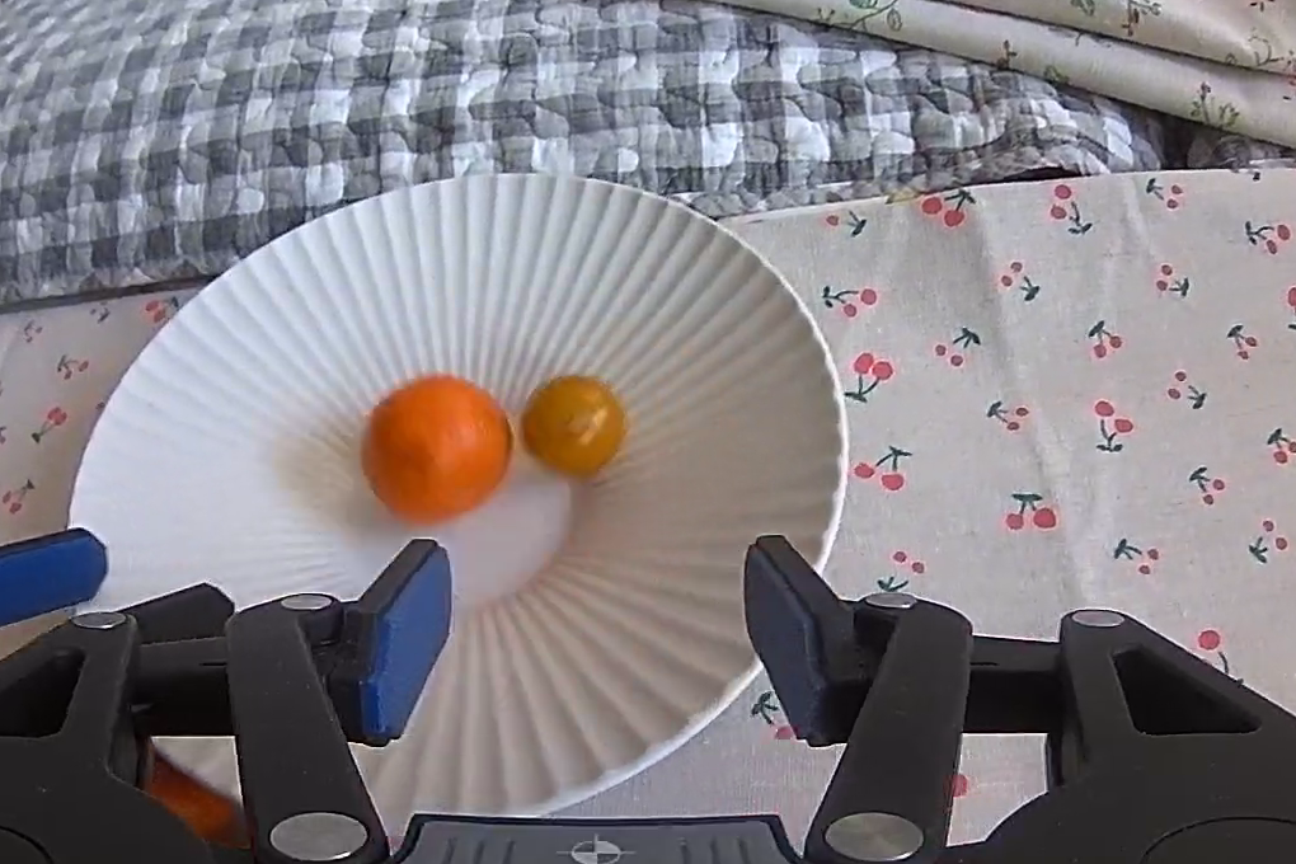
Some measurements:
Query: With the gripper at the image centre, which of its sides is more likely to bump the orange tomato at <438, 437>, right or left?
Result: left
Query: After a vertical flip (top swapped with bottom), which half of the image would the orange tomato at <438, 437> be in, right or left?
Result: left
